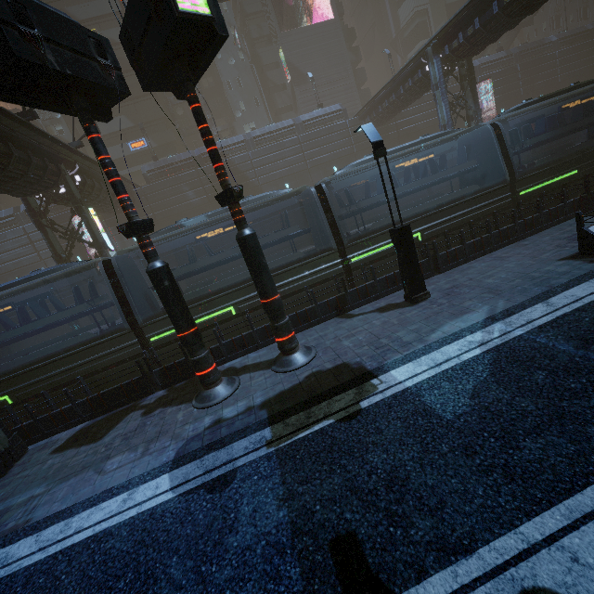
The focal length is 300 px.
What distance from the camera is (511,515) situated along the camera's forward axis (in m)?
3.36

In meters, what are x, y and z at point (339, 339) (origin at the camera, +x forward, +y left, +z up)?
(9.09, -1.29, -1.29)

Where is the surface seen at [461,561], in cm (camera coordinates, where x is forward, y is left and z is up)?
(312, -173, -279)

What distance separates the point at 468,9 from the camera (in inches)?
742

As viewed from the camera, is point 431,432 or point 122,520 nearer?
point 431,432

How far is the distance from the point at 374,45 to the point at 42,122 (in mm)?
66294

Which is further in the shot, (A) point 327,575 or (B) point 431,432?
(B) point 431,432

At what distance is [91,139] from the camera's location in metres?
6.72

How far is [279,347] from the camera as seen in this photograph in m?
8.59

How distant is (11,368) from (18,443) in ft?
11.8

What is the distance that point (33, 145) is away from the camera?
15.2 meters

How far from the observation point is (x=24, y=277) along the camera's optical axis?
10.8m

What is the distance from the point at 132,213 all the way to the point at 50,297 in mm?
7620

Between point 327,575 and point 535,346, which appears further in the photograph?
point 535,346

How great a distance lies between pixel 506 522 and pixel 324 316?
7.79m

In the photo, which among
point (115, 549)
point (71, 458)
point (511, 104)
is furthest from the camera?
point (511, 104)

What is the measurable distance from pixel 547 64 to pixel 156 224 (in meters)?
52.7

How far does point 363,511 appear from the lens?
3961 millimetres

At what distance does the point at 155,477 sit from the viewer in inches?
237

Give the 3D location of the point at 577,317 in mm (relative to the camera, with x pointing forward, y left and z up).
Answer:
(6195, -5857, -436)

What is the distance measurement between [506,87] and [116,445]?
52.8 metres

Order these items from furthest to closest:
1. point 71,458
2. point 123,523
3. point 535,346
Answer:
point 71,458, point 535,346, point 123,523

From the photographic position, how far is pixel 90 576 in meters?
4.43
